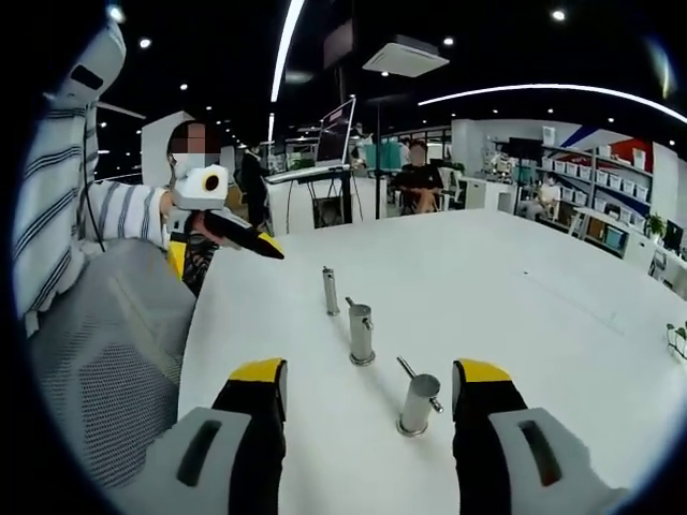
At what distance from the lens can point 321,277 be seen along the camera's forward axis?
396 mm

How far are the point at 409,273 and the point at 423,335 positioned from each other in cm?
16.3

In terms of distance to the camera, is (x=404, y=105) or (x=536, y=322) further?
(x=404, y=105)

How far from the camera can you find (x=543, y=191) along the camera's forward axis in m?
2.929

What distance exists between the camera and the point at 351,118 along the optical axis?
0.622 metres

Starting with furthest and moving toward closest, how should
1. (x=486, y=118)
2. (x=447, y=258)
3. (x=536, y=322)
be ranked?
1. (x=486, y=118)
2. (x=447, y=258)
3. (x=536, y=322)

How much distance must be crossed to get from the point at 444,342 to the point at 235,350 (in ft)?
0.815

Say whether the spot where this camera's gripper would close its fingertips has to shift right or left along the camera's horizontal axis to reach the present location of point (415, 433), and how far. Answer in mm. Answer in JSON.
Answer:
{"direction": "right", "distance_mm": 43}

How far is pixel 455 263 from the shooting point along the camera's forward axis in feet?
1.419

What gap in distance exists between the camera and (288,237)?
0.610m

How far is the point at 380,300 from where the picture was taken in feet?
1.073

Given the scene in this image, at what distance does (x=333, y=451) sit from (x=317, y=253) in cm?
40.7

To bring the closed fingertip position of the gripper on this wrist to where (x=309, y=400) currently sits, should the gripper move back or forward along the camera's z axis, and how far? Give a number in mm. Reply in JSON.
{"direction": "forward", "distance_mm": 53}

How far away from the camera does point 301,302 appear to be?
1.078 ft

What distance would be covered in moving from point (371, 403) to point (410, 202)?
2.346 m

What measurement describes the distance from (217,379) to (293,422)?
0.335 feet

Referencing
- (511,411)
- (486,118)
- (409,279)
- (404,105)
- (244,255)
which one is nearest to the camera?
(511,411)

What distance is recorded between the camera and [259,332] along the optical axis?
0.264m

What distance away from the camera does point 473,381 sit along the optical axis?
3.14 inches

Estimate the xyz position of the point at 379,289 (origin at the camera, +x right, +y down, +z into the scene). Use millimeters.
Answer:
(34, 41, 356)

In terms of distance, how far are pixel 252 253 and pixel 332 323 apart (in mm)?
336

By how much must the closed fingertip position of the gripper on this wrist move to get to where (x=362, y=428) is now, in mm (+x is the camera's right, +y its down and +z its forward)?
(0, 76, 27)

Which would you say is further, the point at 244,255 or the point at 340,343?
the point at 244,255

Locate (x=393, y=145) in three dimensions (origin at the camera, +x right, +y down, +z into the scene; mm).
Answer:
(300, -996, 1732)

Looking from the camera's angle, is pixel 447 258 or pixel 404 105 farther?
pixel 404 105

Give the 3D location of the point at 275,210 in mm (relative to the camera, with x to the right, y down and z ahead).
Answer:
(-807, -509, 2084)

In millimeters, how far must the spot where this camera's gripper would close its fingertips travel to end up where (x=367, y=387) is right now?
88
